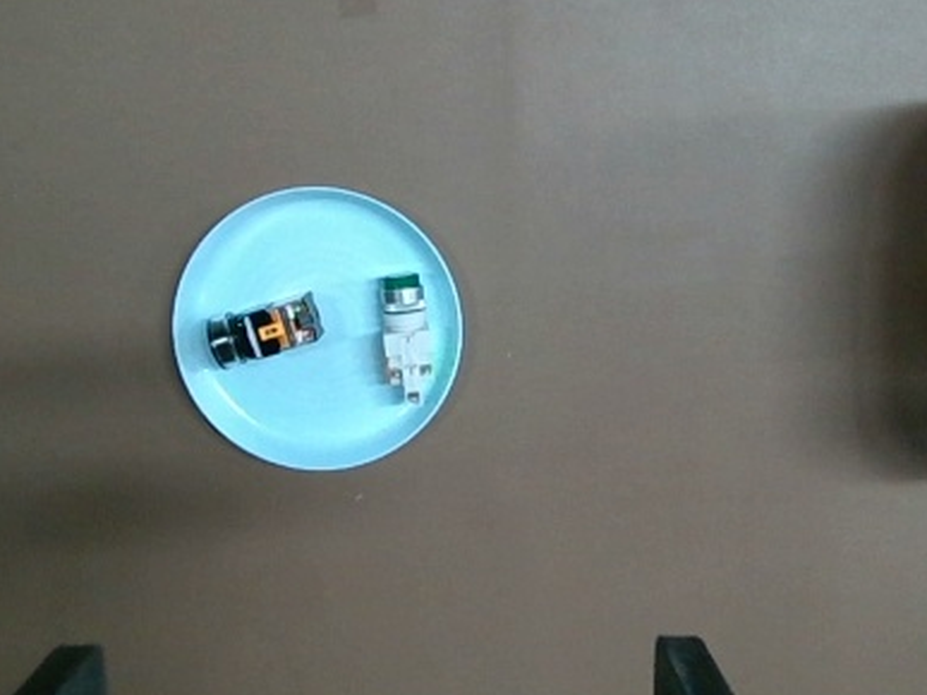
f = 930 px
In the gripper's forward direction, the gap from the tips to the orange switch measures 41.8 centimetres.
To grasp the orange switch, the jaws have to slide left.
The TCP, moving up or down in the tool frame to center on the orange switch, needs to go 0.9 centimetres up.
